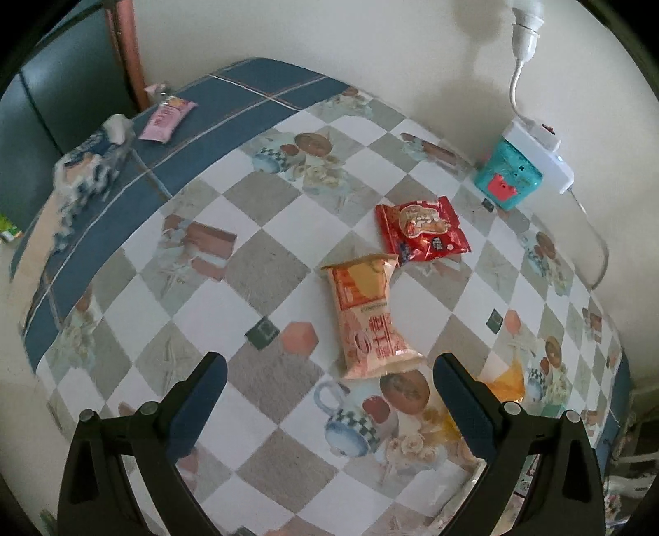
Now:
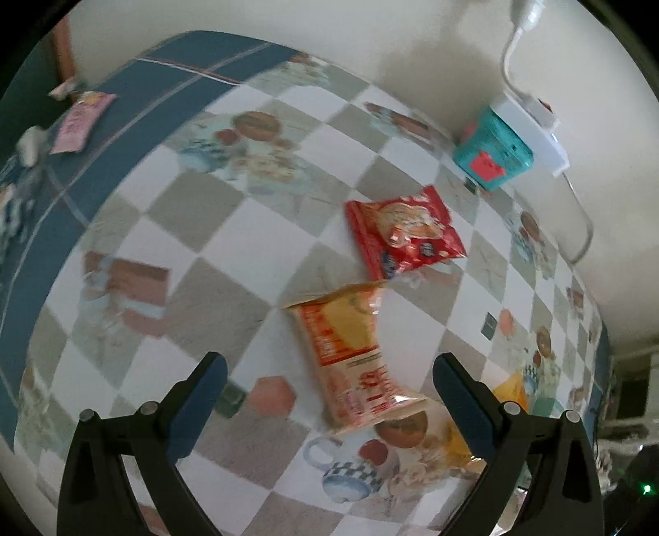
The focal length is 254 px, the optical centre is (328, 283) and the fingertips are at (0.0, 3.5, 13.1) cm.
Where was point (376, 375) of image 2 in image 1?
[382, 319]
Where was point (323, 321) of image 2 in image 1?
[347, 276]
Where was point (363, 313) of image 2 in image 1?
[377, 272]
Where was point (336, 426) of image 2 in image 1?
[346, 370]
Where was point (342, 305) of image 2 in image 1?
[362, 266]
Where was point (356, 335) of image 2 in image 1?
[370, 287]
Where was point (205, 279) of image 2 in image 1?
[263, 245]
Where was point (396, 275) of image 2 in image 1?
[410, 260]
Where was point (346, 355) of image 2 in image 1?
[360, 301]
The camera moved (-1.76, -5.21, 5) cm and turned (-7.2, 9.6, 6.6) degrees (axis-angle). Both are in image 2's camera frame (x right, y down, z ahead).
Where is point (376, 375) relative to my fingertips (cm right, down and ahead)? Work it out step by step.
In image 1: (382, 319)
Lens distortion: small
Without the rotation = (382, 319) rotated by (7.2, -9.6, -6.6) degrees = (340, 283)
Disparity in y = 283 - 375 = -92 px
Pixels from centre = 283 - 283 = 0 px
Depth = (focal length · move down - pixels from centre · move ahead) / disparity = (254 · (-5.21) - 0 · 5) / (-92) = (-1323.34 - 0) / (-92) = -1323.34 / (-92) = 14.4 cm
Right of the camera ≈ 2.9 cm
Down from the camera ≈ 5.5 cm
From the fingertips = (right, down, depth) - fingertips = (2.9, 5.5, 14.4) - (0.0, 3.5, 13.1) = (2.9, 2.0, 1.3) cm
If I closed now, would that point be between the fingertips? no
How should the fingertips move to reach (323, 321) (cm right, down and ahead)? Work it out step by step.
In image 1: (347, 276)
Lens distortion: small
Without the rotation = (347, 276) rotated by (7.2, -9.6, -6.6) degrees = (302, 244)
Disparity in y = 244 - 321 = -77 px
Pixels from centre = 244 - 283 = -39 px
Depth = (focal length · move down - pixels from centre · move ahead) / disparity = (254 · (-5.21) - (-39) · 5) / (-77) = (-1323.34 - (-195)) / (-77) = -1128.34 / (-77) = 14.7 cm
Right of the camera = (x - centre x) · depth / focal length = (323 - 328) · 14.7 / 254 = -0.3 cm
Down from the camera = (y - centre y) · depth / focal length = (321 - 283) · 14.7 / 254 = 2.2 cm
From the fingertips = (right, down, depth) - fingertips = (-0.3, 2.2, 14.7) - (0.0, 3.5, 13.1) = (-0.3, -1.3, 1.6) cm
If I closed now, would that point be between the fingertips? no
